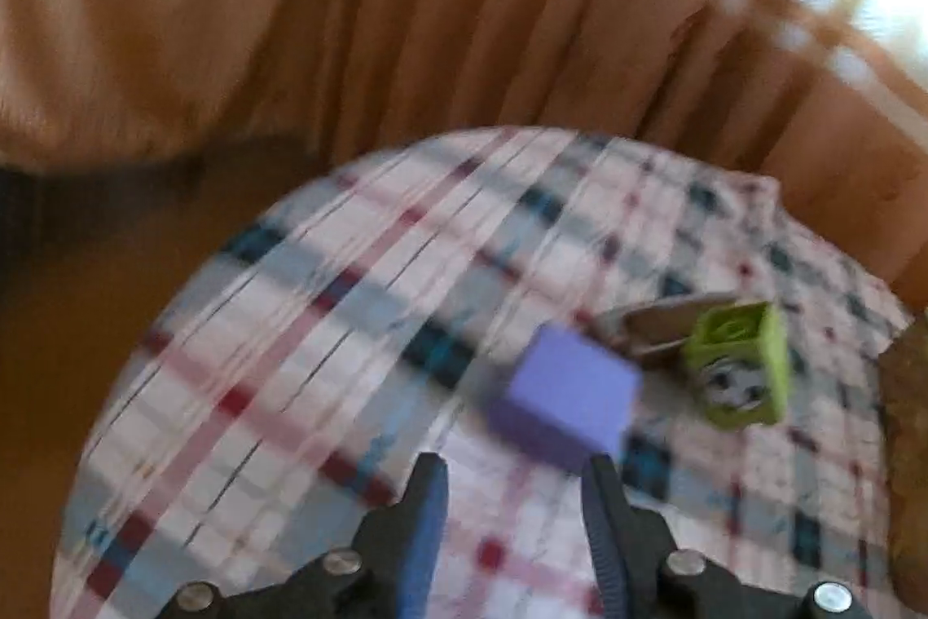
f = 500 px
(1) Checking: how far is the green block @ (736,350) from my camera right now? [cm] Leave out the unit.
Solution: 16.7
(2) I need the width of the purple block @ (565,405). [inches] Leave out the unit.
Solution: 1.5
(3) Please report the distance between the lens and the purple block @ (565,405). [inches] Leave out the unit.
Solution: 5.8
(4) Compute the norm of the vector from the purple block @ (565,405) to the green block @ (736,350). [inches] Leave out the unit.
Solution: 2.7
